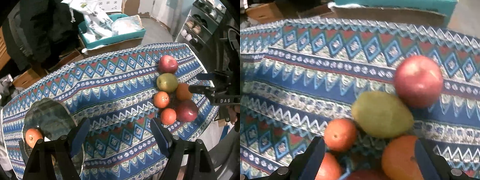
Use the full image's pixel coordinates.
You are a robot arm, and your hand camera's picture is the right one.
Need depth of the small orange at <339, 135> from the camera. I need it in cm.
19.5 centimetres
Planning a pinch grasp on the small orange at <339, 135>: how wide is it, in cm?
4.4 centimetres
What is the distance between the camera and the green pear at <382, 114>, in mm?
188 millimetres
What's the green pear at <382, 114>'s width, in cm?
6.2 centimetres
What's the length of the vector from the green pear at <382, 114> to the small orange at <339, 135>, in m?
0.060 metres
